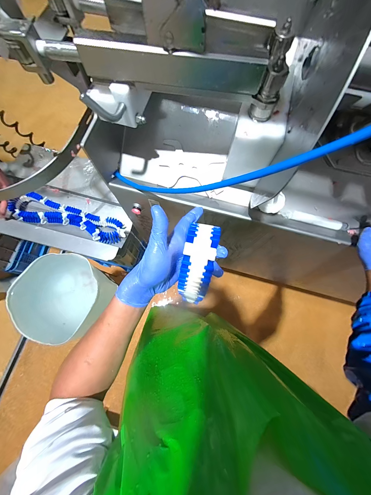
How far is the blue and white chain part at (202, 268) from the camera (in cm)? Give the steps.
Edges: (205, 224), (190, 303)
Real size ≈ 12.1 cm
Size in pixels = sqrt((205 - 190)^2 + (303 - 224)^2) = 80 px
Focal length ≈ 190 px
Distance = focal length * real size / size in pixels = 190 * 12.1 / 80 = 28.7 cm
